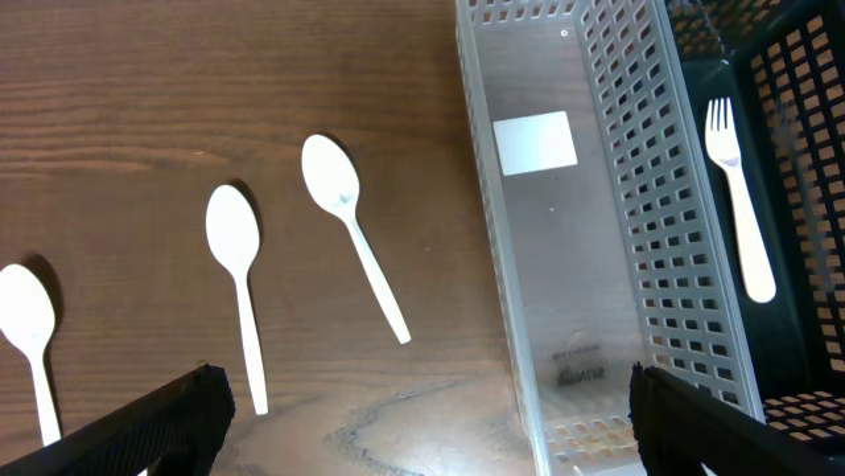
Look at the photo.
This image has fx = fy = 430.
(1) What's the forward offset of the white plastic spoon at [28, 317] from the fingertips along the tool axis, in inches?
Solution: That'd be 7.1 in.
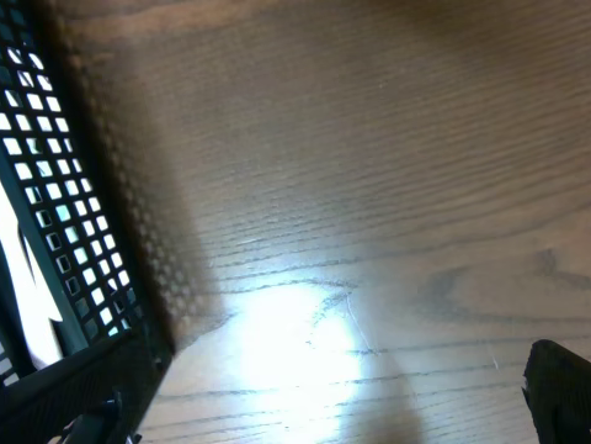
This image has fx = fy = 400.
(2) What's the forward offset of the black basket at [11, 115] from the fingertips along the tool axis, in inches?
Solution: That'd be 4.9 in.
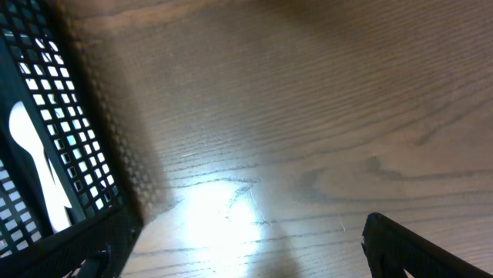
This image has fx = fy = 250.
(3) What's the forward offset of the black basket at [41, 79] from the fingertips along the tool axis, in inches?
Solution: That'd be 5.0 in.
